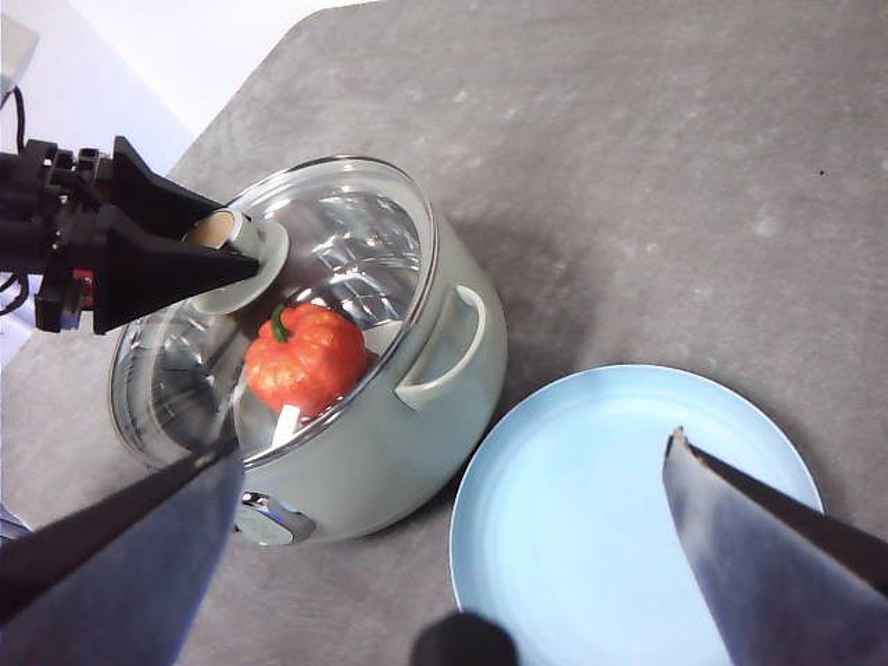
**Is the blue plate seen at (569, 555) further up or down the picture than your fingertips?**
down

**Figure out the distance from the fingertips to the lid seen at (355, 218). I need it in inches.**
approx. 13 inches

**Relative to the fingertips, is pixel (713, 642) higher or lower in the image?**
lower

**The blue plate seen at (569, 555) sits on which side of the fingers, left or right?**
right

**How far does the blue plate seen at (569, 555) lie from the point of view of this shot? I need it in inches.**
approx. 3 inches

